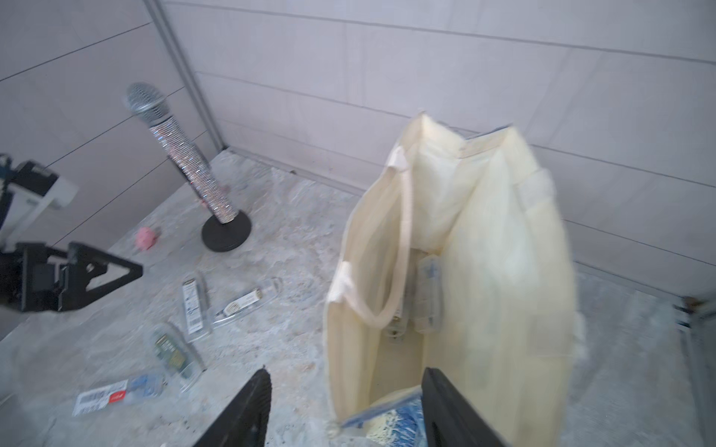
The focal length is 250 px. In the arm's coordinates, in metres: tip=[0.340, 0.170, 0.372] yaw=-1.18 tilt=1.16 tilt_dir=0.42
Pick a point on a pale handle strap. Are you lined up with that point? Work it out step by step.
Pale handle strap: pixel (344, 289)
Where the gripper would land if lowered vertically: (356, 412)
Gap right in the image ≈ -0.008 m
Gap up in the image ≈ 0.077 m
Image right, in the arm's axes = (cos(yaw), sin(yaw)) = (cos(-1.18), sin(-1.18)) = (0.381, -0.925)
Image up, in the arm's axes = (-sin(yaw), cos(yaw)) = (0.925, 0.381)
Move = gap right × image right + gap up × image up = -0.008 × (0.381, -0.925) + 0.077 × (0.925, 0.381) = (0.068, 0.037) m
New position = tip + move = (0.340, 0.170) + (0.068, 0.037) = (0.408, 0.207) m
Distance to move = √(0.068² + 0.037²) = 0.077 m
Lined up (within 0.02 m)? 0.077 ≥ 0.02, so no
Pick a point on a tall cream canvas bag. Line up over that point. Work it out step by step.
Tall cream canvas bag: pixel (458, 200)
Where the gripper would land if lowered vertically: (356, 412)
Gap right in the image ≈ 0.162 m
Gap up in the image ≈ 0.271 m
Image right, in the arm's axes = (cos(yaw), sin(yaw)) = (cos(-1.18), sin(-1.18)) = (0.381, -0.925)
Image up, in the arm's axes = (-sin(yaw), cos(yaw)) = (0.925, 0.381)
Move = gap right × image right + gap up × image up = 0.162 × (0.381, -0.925) + 0.271 × (0.925, 0.381) = (0.312, -0.047) m
New position = tip + move = (0.340, 0.170) + (0.312, -0.047) = (0.652, 0.123) m
Distance to move = √(0.312² + (-0.047)²) = 0.316 m
Already lined up (within 0.02 m)? 0.316 ≥ 0.02, so no
